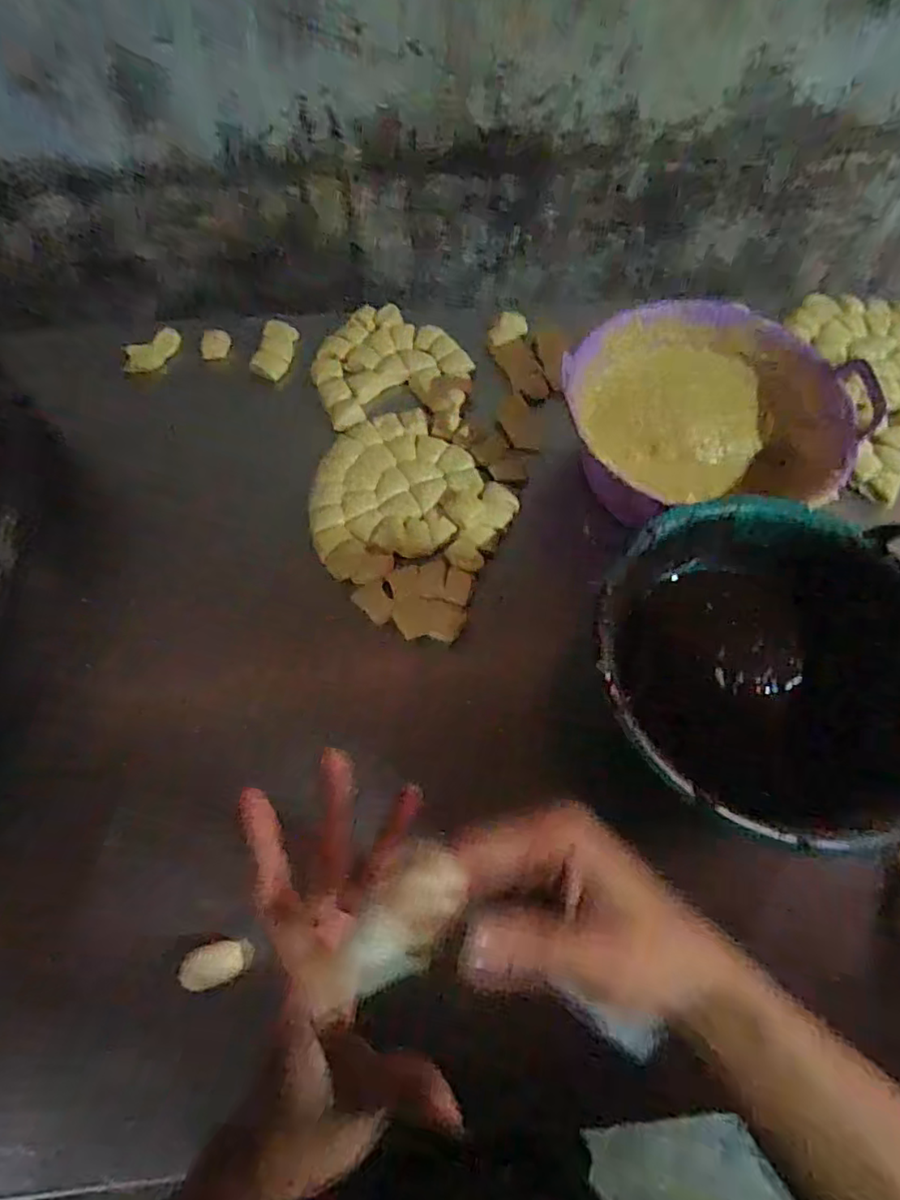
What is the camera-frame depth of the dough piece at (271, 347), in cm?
77.5
